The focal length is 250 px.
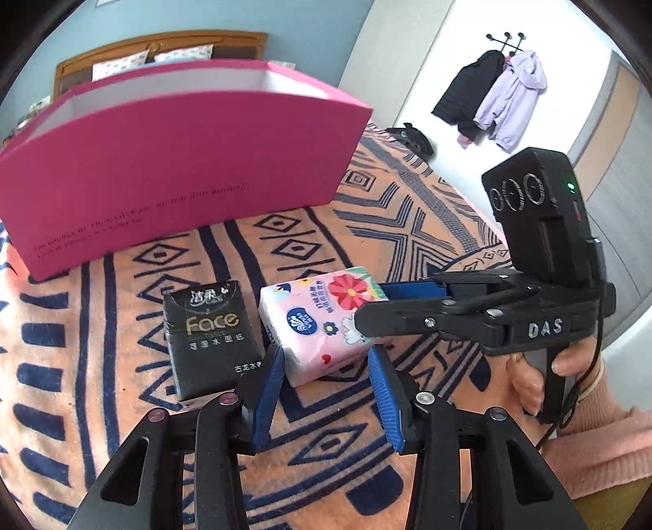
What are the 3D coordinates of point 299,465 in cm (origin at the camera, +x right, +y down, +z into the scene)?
(-1.4, 8.9, 10.2)

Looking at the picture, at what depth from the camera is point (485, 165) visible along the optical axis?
113.4 cm

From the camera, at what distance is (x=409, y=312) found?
0.109 meters

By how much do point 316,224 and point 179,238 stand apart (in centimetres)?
11.5

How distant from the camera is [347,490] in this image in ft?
0.324

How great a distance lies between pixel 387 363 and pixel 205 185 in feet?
0.502

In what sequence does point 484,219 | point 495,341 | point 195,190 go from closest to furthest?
point 495,341 → point 195,190 → point 484,219

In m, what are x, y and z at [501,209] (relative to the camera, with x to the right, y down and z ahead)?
(0.119, -0.053, 0.136)

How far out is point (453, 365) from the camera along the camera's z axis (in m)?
0.170

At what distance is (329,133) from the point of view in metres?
0.165

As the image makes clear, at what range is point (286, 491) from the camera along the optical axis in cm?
9.1

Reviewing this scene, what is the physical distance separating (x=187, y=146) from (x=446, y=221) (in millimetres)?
318

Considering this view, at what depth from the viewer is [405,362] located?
0.523 ft

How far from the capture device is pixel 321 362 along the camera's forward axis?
0.377 feet

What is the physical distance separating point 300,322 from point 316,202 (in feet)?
0.472

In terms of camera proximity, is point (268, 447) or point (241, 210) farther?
point (241, 210)

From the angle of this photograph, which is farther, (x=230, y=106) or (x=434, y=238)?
(x=434, y=238)

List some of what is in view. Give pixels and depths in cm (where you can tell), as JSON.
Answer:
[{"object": "rack", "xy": [506, 43]}, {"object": "pink flowered tissue pack", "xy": [321, 321], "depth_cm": 12.3}, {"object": "open pink box", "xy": [175, 162], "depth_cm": 11.8}, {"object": "pink sleeve", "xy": [601, 453]}]
